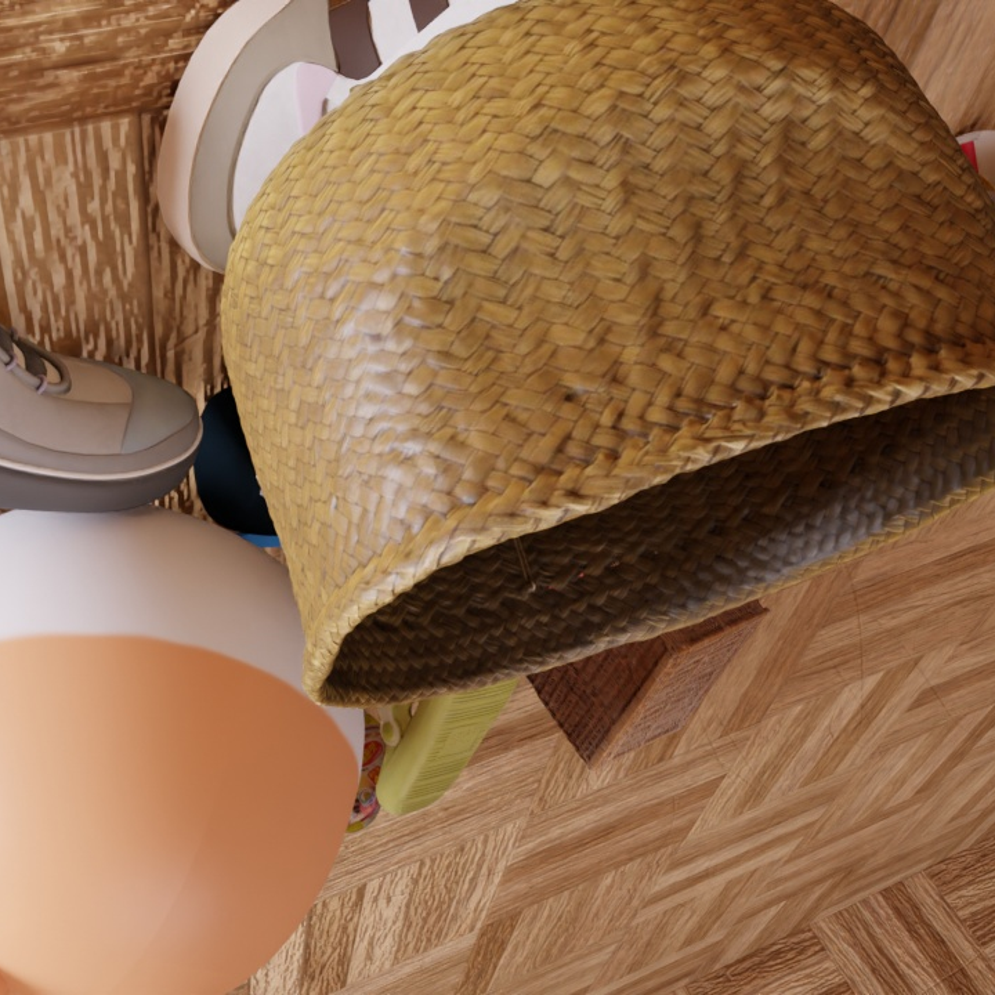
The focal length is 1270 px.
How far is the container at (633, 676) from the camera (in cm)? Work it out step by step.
Opposite edges: (533, 690), (766, 609)
Physical size: about 20.7 cm
Apparent size = sqrt((766 - 533)^2 + (690 - 609)^2) = 247 px
Distance from the camera = focal length * physical size / apparent size = 1270 * 20.7 / 247 = 106.4 cm
